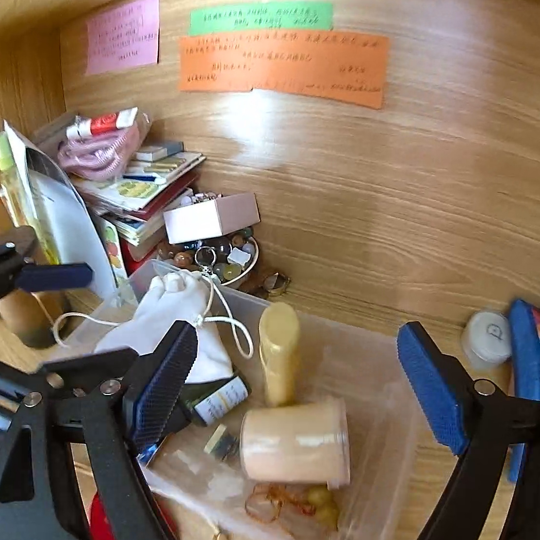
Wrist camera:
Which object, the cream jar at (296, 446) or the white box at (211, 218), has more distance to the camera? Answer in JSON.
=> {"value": "white box"}
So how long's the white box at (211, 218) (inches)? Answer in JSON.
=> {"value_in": 3.9}
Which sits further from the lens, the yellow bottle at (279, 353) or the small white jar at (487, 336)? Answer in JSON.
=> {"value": "small white jar"}
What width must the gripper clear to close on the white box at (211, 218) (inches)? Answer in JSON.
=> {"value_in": 1.3}
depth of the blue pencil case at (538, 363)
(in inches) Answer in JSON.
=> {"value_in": 7.3}
